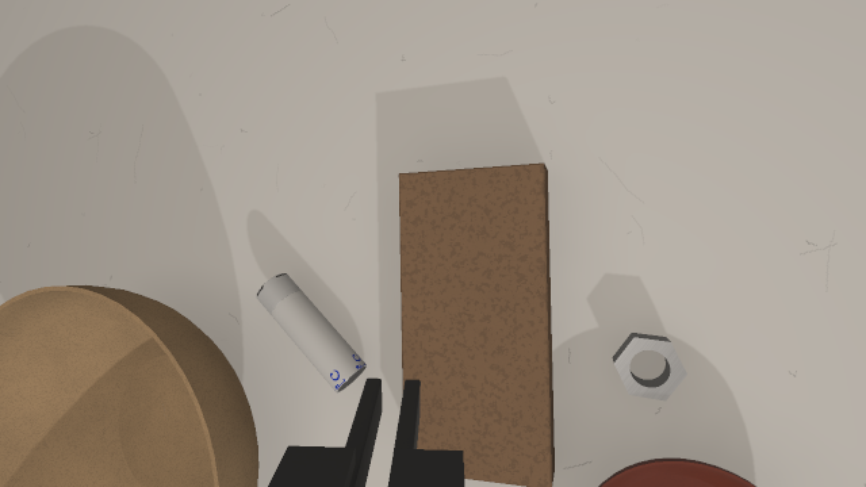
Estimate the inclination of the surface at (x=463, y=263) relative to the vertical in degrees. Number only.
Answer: 90
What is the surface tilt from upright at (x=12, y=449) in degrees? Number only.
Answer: 29
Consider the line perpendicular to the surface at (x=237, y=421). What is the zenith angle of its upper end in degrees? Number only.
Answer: 76
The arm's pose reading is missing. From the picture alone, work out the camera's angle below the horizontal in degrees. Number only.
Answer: 72
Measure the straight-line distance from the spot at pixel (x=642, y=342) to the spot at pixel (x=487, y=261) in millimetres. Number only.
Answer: 76
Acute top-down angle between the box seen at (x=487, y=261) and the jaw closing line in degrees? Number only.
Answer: 88
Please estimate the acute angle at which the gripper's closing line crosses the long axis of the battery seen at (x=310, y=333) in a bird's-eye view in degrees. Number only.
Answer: 43
